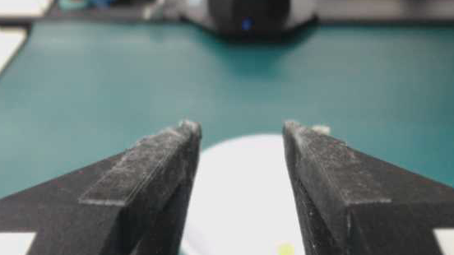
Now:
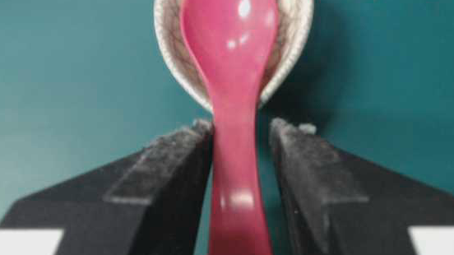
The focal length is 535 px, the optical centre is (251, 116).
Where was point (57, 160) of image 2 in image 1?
out of view
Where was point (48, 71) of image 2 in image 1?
out of view
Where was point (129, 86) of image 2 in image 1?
out of view
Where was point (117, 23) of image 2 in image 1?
out of view
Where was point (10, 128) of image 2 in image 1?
out of view
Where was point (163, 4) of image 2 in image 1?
out of view
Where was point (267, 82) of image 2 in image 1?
out of view
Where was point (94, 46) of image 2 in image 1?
out of view
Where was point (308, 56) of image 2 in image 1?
out of view
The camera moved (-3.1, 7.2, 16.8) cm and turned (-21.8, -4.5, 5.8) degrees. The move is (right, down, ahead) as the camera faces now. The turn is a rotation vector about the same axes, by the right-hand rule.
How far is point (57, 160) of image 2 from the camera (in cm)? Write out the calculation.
Match in image 1: out of view, so can't triangulate
Estimated depth: about 20.8 cm
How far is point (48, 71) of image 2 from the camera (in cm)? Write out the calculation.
Match in image 1: out of view, so can't triangulate
Estimated depth: about 23.3 cm
